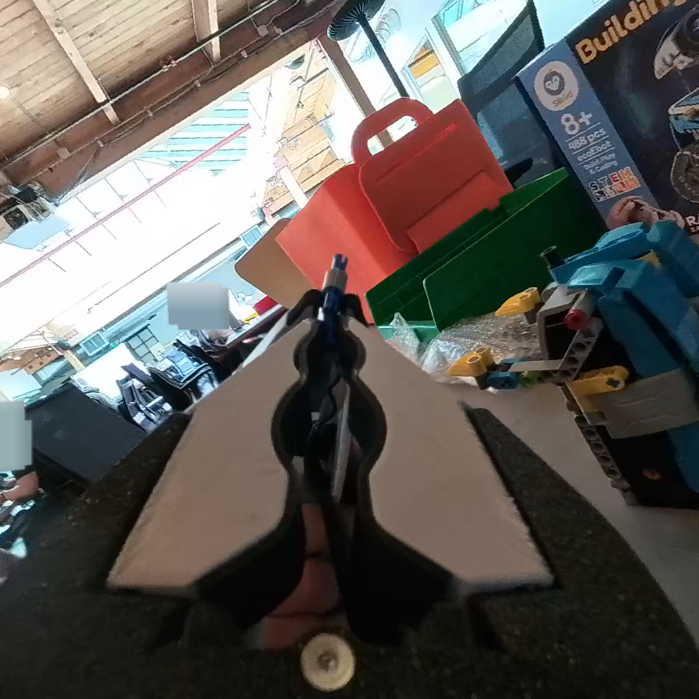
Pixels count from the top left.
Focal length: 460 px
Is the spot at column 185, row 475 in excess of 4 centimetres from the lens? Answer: yes
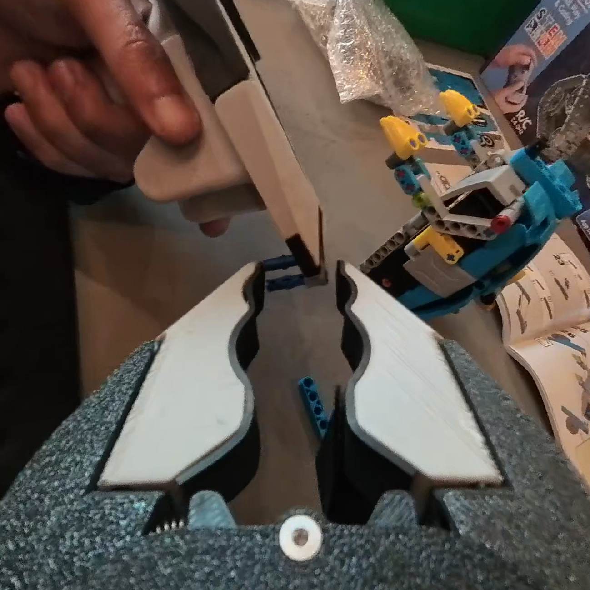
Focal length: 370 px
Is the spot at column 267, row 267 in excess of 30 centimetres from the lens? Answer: no
